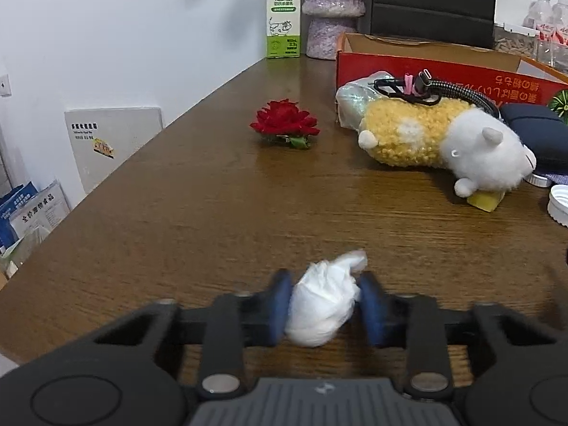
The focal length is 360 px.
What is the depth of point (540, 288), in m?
0.17
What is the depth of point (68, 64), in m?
0.90
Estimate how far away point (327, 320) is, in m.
0.14
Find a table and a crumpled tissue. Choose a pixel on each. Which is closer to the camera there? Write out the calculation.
Table: at (186, 207), depth ≈ 23.8 cm
Crumpled tissue: at (325, 302), depth ≈ 13.7 cm
Compare the depths: 13.7 < 23.8
Answer: crumpled tissue
